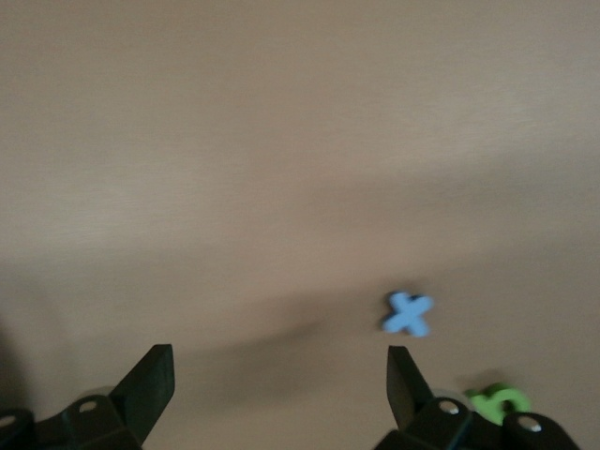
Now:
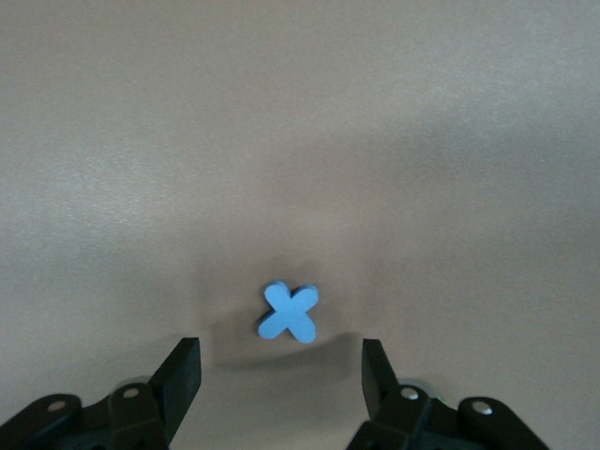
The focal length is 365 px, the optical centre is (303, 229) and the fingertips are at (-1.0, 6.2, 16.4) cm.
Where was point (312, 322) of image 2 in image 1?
[424, 322]
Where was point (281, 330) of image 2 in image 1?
[401, 327]
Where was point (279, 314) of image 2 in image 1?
[401, 315]
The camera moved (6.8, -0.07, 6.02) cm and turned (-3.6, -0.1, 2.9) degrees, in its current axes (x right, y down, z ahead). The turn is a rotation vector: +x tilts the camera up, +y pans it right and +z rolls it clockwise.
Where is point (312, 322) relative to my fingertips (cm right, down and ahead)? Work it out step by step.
Match in image 1: (424, 322)
Lens distortion: small
With the camera's turn undone = (424, 322) rotated by (3.6, 0.1, -2.9) degrees = (427, 292)
Shift in x = 427 − 312 = 115 px
Pixels from centre = 427 − 303 = 124 px
Depth = (focal length × move right − pixels from centre × move ahead) / shift = (365 × 6.8 − 124 × 6.02) / 115 = (2482 − 746.48) / 115 = 1735.52 / 115 = 15.1 cm
Right of the camera = (x − centre x) × depth / focal length = (312 − 303) × 15.1 / 365 = 0.4 cm
Down from the camera = (y − centre y) × depth / focal length = (322 − 229) × 15.1 / 365 = 3.8 cm
Offset = (right, down, depth) − fingertips = (0.4, 3.8, 15.1) − (-1.0, 6.2, 16.4) = (1.4, -2.4, -1.3) cm
Between the fingers? no
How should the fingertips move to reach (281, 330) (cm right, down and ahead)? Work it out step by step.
Match in image 1: (401, 327)
Lens distortion: small
With the camera's turn undone = (401, 327) rotated by (3.6, 0.1, -2.9) degrees = (404, 298)
Shift in x = 404 − 281 = 123 px
Pixels from centre = 404 − 303 = 101 px
Depth = (focal length × move right − pixels from centre × move ahead) / shift = (365 × 6.8 − 101 × 6.02) / 123 = (2482 − 608.02) / 123 = 1873.98 / 123 = 15.2 cm
Right of the camera = (x − centre x) × depth / focal length = (281 − 303) × 15.2 / 365 = -0.9 cm
Down from the camera = (y − centre y) × depth / focal length = (330 − 229) × 15.2 / 365 = 4.2 cm
Offset = (right, down, depth) − fingertips = (-0.9, 4.2, 15.2) − (-1.0, 6.2, 16.4) = (0.1, -2.0, -1.2) cm
Between the fingers? no
